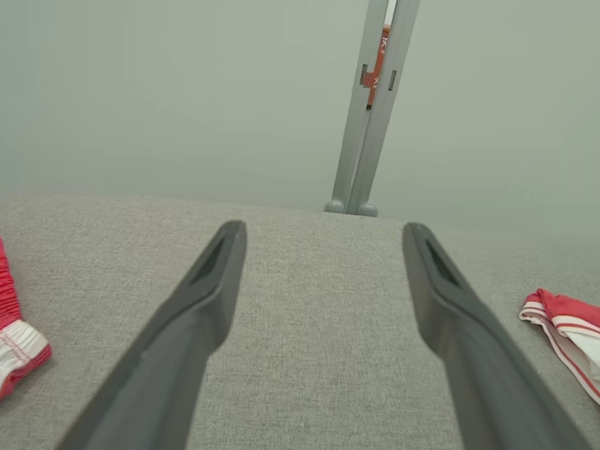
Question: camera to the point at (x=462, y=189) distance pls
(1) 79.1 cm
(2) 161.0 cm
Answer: (1)

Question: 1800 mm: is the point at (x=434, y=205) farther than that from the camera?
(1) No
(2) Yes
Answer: (1)

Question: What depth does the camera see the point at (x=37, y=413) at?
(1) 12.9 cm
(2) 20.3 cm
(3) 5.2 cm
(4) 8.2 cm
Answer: (2)

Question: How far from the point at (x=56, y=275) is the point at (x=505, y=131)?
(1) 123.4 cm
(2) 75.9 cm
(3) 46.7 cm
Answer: (2)

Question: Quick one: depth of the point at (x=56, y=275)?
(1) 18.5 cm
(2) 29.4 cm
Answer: (2)

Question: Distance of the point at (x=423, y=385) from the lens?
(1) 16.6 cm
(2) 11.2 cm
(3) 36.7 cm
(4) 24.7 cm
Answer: (4)

